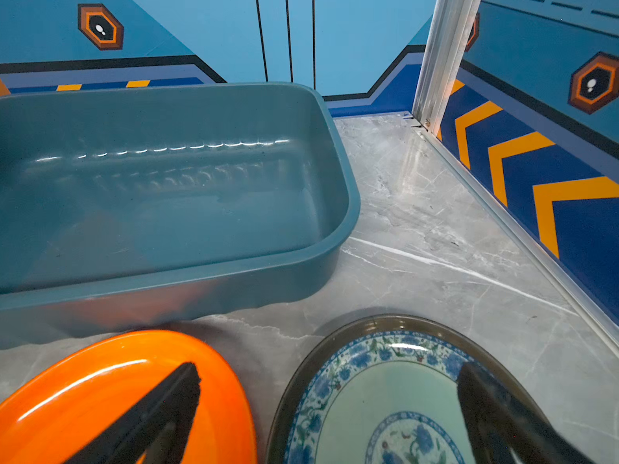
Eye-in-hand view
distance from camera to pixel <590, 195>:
9.4in
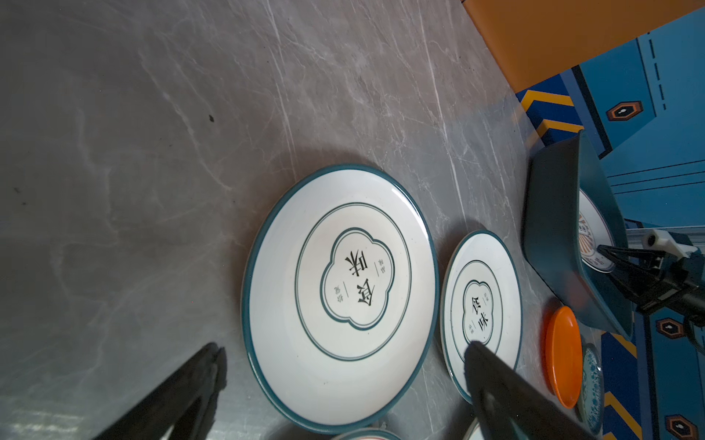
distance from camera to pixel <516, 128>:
17.2in
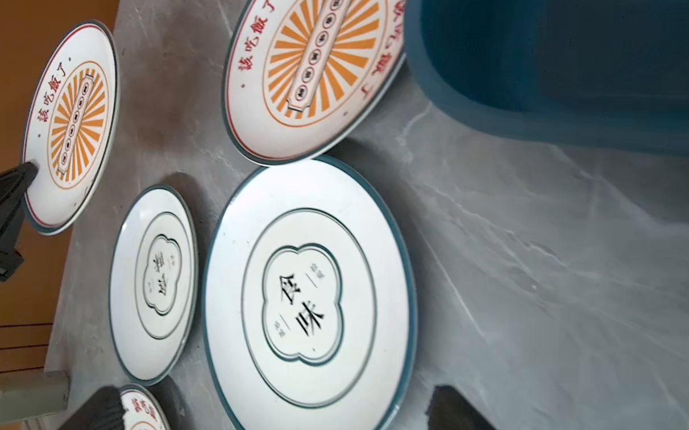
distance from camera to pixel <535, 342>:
7.4in
